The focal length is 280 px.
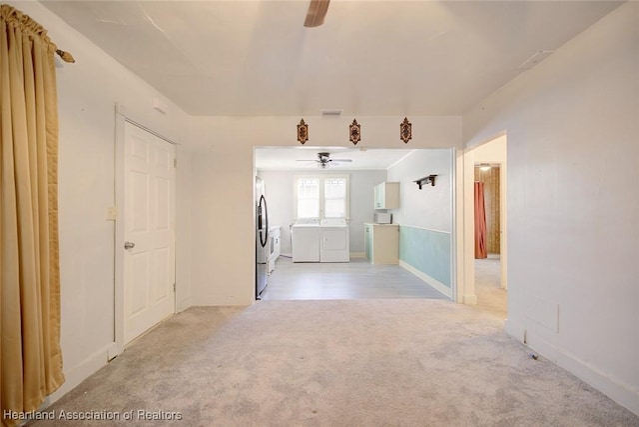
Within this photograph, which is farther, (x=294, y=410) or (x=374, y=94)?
(x=374, y=94)

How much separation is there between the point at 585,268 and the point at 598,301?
207mm

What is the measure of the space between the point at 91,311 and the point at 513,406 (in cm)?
272

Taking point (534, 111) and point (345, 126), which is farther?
point (345, 126)

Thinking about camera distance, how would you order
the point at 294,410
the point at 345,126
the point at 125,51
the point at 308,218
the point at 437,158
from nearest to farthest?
the point at 294,410
the point at 125,51
the point at 345,126
the point at 437,158
the point at 308,218

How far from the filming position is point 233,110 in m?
3.25

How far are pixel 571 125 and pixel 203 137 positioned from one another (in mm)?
3512

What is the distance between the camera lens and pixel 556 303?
81.0 inches

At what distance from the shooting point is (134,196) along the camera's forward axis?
96.2 inches

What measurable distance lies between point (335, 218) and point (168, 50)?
5.64 m

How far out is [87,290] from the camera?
1.90 metres

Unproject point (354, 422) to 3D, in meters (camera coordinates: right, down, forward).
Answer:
(0.18, 1.08, 1.45)

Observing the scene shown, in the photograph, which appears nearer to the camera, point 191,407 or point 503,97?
point 191,407

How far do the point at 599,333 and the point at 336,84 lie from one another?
8.59ft

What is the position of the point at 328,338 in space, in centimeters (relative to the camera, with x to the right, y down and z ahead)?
(8, 110, 247)

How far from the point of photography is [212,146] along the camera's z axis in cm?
343

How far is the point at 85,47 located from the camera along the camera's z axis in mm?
1885

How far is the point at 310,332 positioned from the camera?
8.55ft

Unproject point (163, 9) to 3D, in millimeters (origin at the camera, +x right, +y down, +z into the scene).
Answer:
(-904, -1178, 1620)

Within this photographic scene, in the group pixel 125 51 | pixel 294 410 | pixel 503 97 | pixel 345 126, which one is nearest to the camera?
pixel 294 410

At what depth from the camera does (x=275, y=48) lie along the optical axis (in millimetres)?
1988

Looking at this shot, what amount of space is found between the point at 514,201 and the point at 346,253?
430 cm

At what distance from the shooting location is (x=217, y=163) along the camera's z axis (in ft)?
11.2
